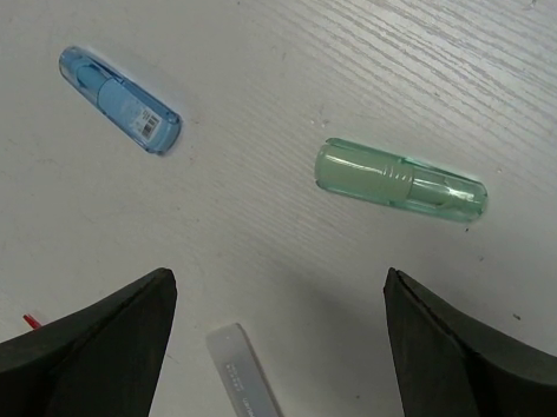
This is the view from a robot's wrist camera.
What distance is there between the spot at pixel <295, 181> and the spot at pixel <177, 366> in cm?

About 14.5 centimeters

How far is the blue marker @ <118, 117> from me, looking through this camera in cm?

About 27.1 centimeters

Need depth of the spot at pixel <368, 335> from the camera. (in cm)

About 25.3 centimeters

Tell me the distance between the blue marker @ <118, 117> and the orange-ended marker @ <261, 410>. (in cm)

About 19.0 centimeters

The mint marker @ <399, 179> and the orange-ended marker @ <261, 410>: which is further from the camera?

The orange-ended marker

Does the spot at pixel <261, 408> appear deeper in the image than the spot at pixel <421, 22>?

Yes

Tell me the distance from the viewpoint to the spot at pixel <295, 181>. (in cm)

About 25.5 centimeters

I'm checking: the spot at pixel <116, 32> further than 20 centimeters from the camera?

Yes

